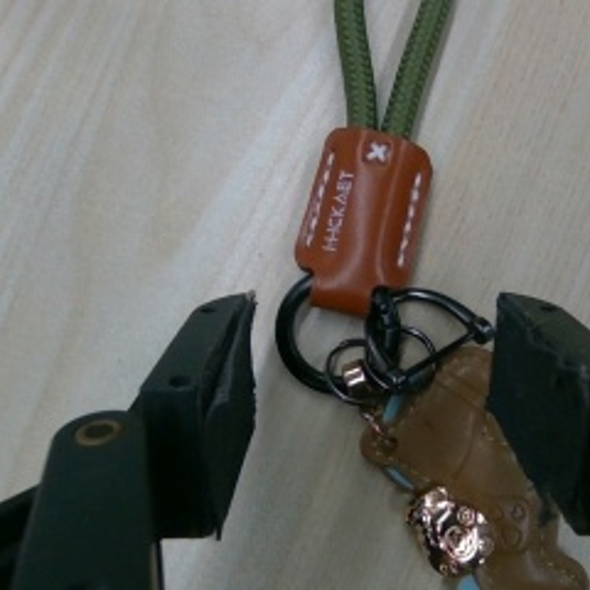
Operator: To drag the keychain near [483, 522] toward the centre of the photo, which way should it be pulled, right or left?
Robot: left
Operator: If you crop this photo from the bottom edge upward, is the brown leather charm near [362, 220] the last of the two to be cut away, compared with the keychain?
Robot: yes
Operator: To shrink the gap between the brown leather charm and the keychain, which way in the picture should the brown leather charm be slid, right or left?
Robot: right
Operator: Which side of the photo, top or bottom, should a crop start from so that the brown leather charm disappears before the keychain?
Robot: top
